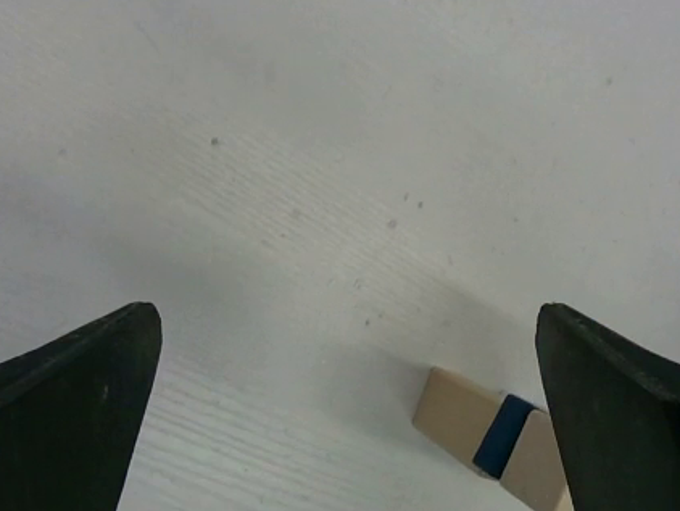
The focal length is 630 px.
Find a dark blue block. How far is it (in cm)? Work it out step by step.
Pixel: (500, 440)
Opposite edges: (484, 471), (520, 399)
Span in the image = sqrt((520 - 484)**2 + (471 - 399)**2) = 80 px
Actual span ~ 3.2 cm
Distance = focal length * actual span / span in the image = 630 * 3.2 / 80 = 25.2 cm
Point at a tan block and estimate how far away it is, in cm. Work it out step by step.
Pixel: (456, 410)
Opposite edges: (444, 448), (470, 380)
Span in the image = sqrt((470 - 444)**2 + (448 - 380)**2) = 73 px
Actual span ~ 3.2 cm
Distance = focal length * actual span / span in the image = 630 * 3.2 / 73 = 27.6 cm
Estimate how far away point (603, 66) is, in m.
0.330
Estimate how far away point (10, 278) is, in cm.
23.3
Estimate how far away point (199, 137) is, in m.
0.257
